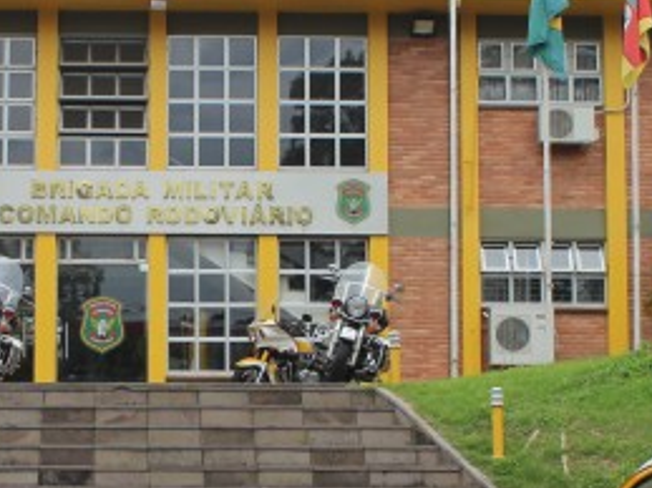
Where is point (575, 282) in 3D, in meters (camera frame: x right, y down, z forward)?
(3.85, 0.61, 28.37)

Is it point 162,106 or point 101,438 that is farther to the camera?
point 162,106

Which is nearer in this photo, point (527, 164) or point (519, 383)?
point (519, 383)

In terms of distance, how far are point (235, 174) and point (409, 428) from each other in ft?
33.8

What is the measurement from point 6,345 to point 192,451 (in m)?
6.53

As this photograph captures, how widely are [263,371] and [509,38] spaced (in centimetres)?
819

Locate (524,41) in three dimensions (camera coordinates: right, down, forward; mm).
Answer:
(3130, -3200, 29052)

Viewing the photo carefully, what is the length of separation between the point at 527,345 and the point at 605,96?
4.54m

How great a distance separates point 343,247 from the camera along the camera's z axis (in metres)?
28.1

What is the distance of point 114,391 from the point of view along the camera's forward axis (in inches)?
767

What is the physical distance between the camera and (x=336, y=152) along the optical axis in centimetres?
2840

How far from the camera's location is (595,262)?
28.5 meters

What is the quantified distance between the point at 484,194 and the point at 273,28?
4.21 meters

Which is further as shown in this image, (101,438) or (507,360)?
(507,360)

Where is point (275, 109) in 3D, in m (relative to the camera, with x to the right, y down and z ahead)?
(-0.79, -2.10, 28.32)

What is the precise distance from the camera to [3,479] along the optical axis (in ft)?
54.3

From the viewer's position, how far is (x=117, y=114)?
28.3 metres

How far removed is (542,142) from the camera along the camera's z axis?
28.2m

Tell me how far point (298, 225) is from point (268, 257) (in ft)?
2.27

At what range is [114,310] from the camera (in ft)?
89.9

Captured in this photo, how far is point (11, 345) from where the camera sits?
2338 cm
